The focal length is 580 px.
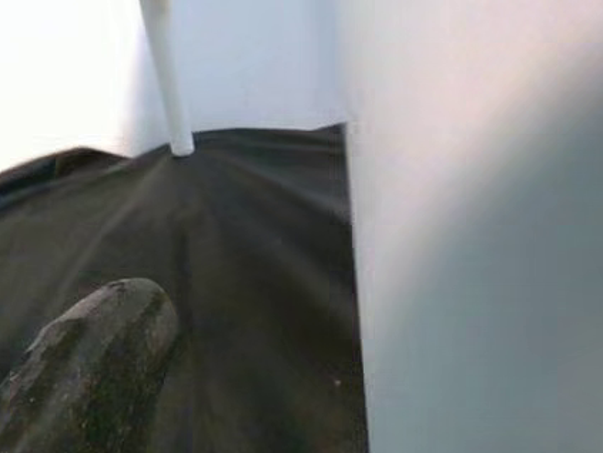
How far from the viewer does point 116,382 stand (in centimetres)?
7.7

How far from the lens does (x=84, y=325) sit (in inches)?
3.13

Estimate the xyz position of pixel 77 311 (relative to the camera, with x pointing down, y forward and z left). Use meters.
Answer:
(0.013, 0.086, 0.033)

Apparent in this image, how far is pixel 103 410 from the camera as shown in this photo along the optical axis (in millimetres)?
73

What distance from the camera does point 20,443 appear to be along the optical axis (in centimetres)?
6.3

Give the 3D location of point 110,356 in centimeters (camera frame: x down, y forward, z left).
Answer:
(1.7, 7.7, 2.5)

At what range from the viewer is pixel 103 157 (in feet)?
2.394

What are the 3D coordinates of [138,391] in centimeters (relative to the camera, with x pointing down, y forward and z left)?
(2.3, 8.3, 2.3)

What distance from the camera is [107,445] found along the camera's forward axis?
0.240 ft

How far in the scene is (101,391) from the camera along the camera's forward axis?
0.074m

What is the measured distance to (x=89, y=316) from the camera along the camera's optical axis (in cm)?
8.2

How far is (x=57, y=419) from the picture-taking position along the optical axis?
0.220 feet
